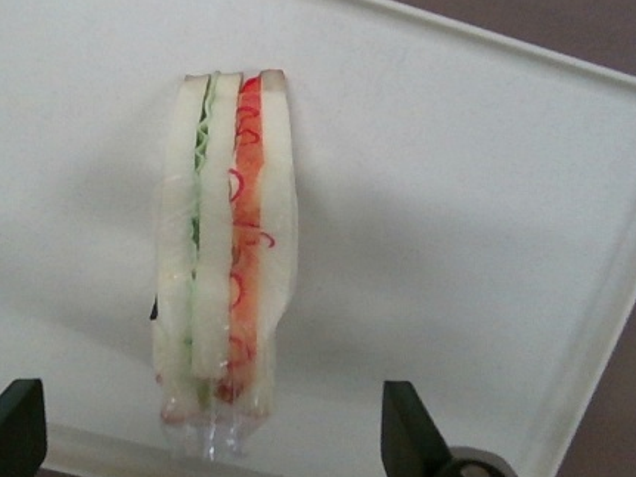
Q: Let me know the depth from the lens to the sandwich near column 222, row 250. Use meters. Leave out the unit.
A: 0.207
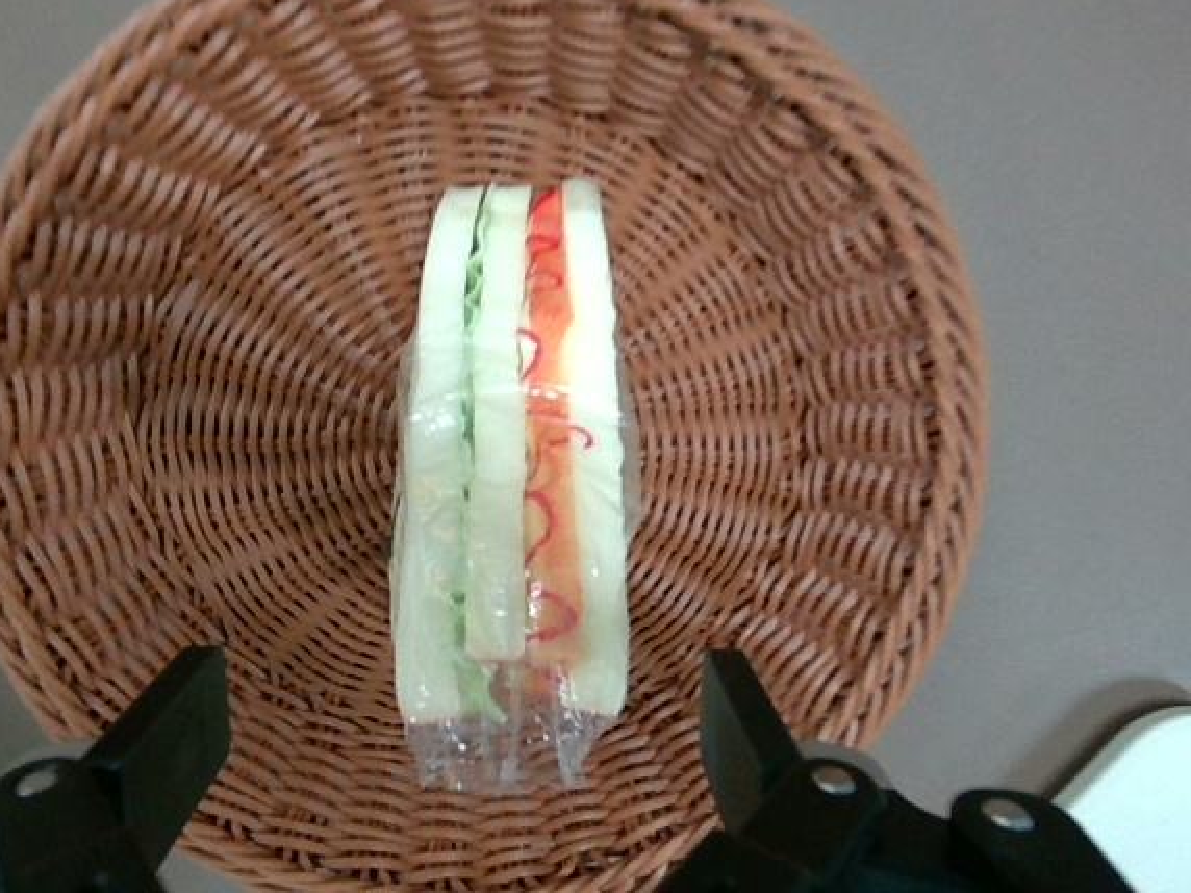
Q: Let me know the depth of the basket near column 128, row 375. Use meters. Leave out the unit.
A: 0.257
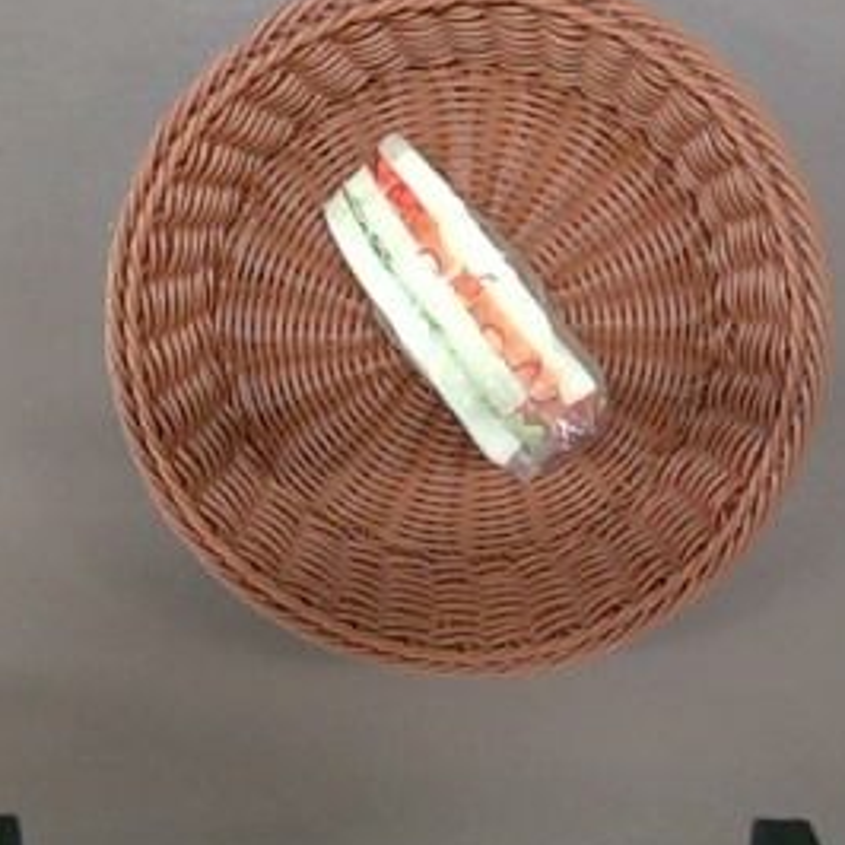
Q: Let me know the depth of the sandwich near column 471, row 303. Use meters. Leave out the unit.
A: 0.454
